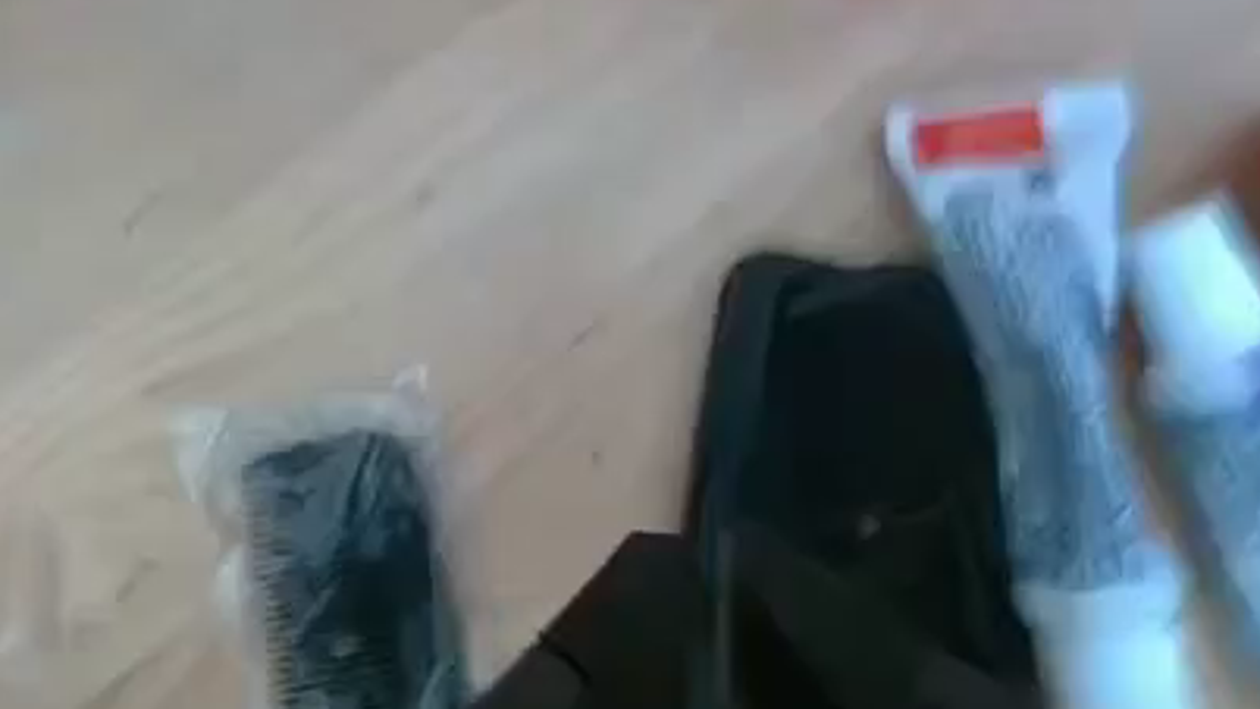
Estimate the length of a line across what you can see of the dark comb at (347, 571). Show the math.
Physical span ≈ 3.6 cm
Endpoints: (224, 592), (443, 556)
Span in the image = sqrt((443 - 224)^2 + (592 - 556)^2) = 222 px
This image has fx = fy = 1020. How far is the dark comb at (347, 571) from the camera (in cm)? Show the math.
Distance = focal length * physical span / span in the image = 1020 * 3.6 / 222 = 16.5 cm
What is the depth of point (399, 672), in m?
0.163
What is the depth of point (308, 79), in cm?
15.8
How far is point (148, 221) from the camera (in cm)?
16.0
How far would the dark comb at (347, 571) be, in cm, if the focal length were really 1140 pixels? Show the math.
Distance = focal length * physical span / span in the image = 1140 * 3.6 / 222 = 18.5 cm
